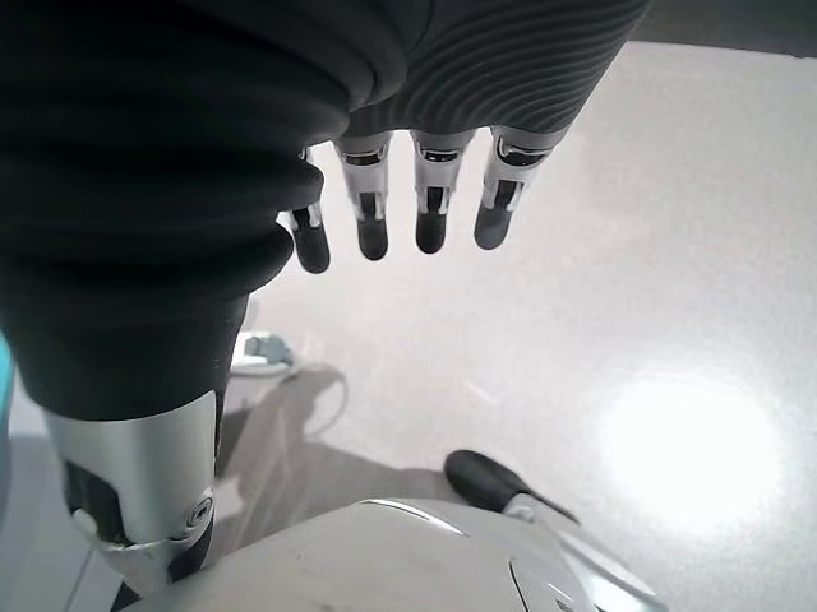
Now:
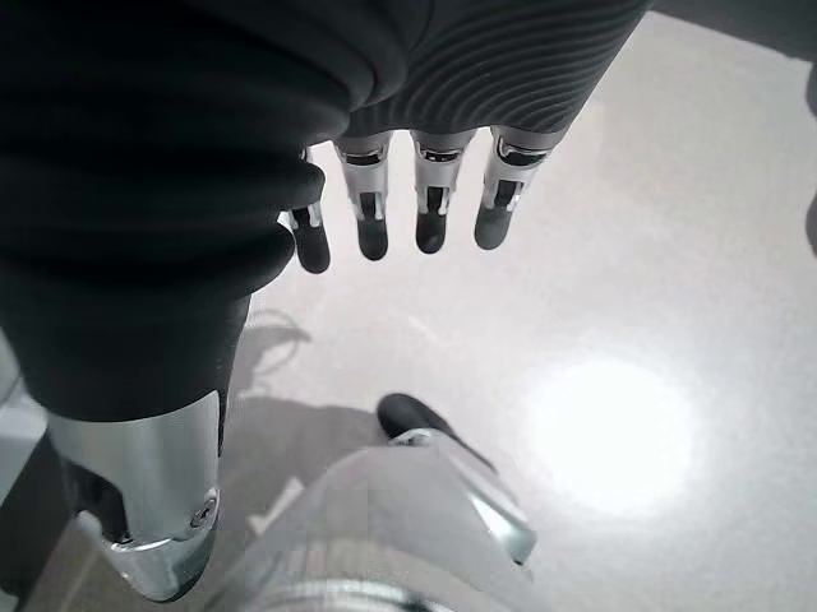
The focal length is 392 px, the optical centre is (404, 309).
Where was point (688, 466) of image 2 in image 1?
[785, 493]
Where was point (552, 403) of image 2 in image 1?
[622, 442]
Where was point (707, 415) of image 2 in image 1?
[795, 435]
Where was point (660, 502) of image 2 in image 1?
[761, 537]
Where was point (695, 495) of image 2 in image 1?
[797, 524]
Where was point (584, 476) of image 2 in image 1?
[671, 516]
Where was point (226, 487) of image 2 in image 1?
hidden
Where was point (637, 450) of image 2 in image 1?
[725, 482]
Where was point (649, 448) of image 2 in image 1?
[737, 478]
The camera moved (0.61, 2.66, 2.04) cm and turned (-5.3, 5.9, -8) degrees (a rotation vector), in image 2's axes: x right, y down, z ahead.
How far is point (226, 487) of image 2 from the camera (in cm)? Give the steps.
In image 1: hidden, so can't triangulate
Depth ≈ 47.2 cm
